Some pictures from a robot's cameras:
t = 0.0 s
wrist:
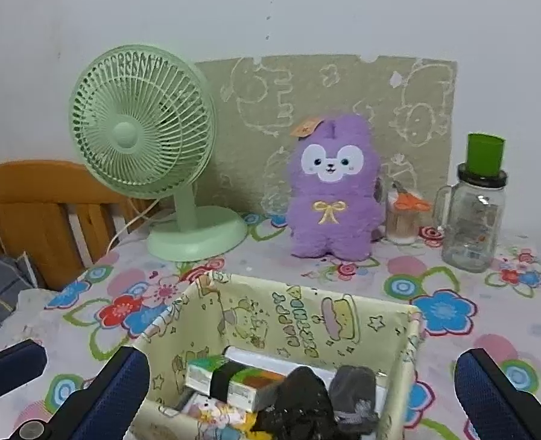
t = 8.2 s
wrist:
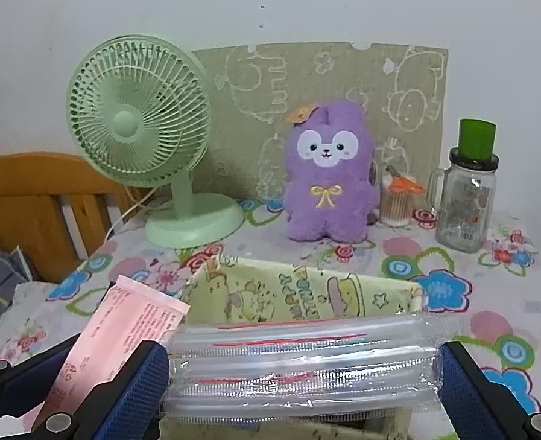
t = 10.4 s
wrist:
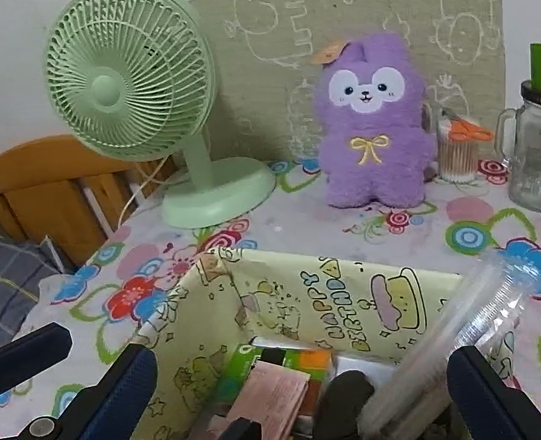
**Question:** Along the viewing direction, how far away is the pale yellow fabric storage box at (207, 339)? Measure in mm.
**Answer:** 243mm

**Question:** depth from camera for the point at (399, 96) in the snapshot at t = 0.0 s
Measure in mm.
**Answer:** 535mm

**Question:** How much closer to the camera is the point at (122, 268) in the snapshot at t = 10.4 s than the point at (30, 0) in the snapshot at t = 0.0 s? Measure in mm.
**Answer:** 195mm

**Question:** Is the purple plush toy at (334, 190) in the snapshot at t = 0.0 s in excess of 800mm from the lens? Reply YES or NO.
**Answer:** NO

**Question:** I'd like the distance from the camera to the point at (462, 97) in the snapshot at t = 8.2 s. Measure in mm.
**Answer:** 521mm

